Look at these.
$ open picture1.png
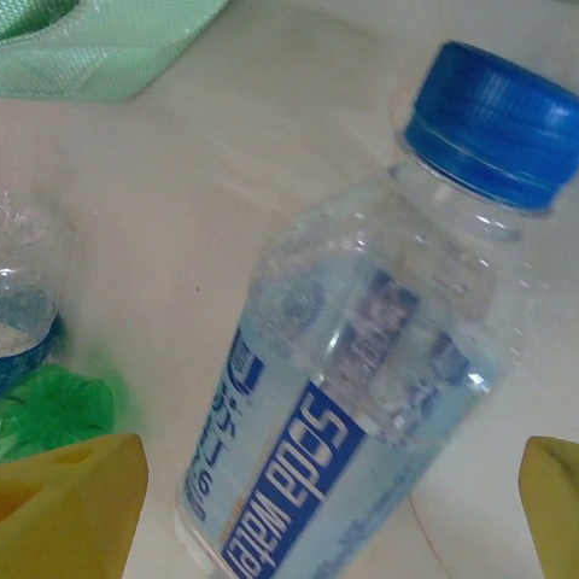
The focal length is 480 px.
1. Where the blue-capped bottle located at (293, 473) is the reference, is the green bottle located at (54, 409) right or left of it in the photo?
left
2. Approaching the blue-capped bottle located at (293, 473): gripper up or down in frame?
down
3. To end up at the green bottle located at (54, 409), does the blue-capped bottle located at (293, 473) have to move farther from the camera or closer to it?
farther
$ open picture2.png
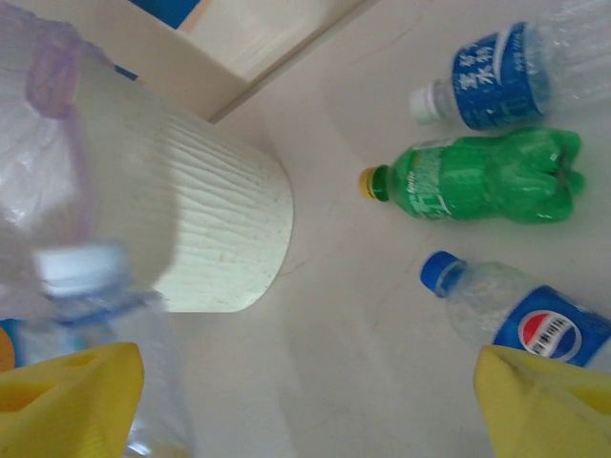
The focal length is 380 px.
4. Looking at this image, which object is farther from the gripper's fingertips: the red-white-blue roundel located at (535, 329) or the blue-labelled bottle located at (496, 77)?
blue-labelled bottle
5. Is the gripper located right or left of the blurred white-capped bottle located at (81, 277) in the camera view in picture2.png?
right
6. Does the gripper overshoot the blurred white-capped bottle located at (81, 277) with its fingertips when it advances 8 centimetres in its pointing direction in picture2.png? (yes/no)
yes
